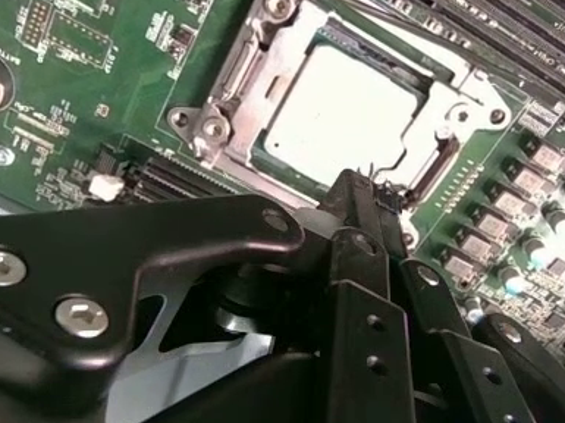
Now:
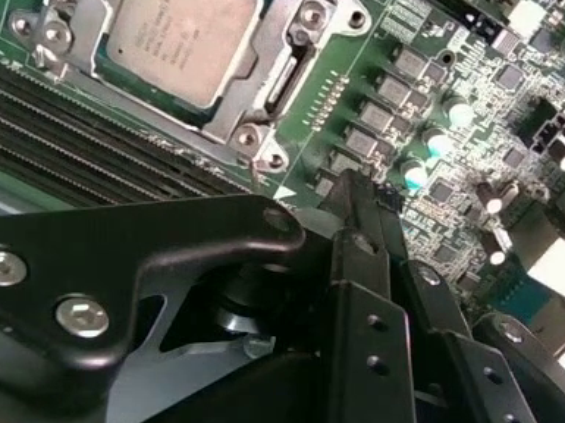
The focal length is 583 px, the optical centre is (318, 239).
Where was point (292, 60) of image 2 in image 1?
[436, 153]
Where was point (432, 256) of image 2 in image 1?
[542, 322]
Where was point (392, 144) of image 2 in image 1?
[518, 225]
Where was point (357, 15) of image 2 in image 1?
[497, 112]
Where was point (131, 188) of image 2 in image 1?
hidden
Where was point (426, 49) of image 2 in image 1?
[558, 142]
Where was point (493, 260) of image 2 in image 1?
out of view
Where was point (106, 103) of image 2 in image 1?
[252, 187]
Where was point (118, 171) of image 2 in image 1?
hidden
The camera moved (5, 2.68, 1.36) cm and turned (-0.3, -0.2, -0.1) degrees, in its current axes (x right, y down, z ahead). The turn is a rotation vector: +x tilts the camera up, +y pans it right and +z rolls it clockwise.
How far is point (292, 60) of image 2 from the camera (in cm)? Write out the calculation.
Match in image 1: (436, 153)
Lens distortion: small
With the camera's turn undone = (436, 153) rotated by (0.3, 0.2, 0.1) degrees = (438, 150)
Parallax in x = 438 - 292 = 146 px
Pixels from centre = 438 - 318 = 120 px
Depth = (focal length × move right - pixels from centre × move ahead) / parallax = (583 × 5 - 120 × 1.36) / 146 = (2915 - 163.2) / 146 = 2751.8 / 146 = 18.8 cm
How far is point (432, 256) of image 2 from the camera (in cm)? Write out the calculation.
Match in image 1: (542, 322)
Lens distortion: small
With the camera's turn undone = (542, 322) rotated by (0.3, 0.2, 0.1) degrees = (544, 319)
Parallax in x = 544 - 432 = 112 px
Pixels from centre = 544 - 318 = 226 px
Depth = (focal length × move right - pixels from centre × move ahead) / parallax = (583 × 5 - 226 × 1.36) / 112 = (2915 - 307.36) / 112 = 2607.64 / 112 = 23.3 cm
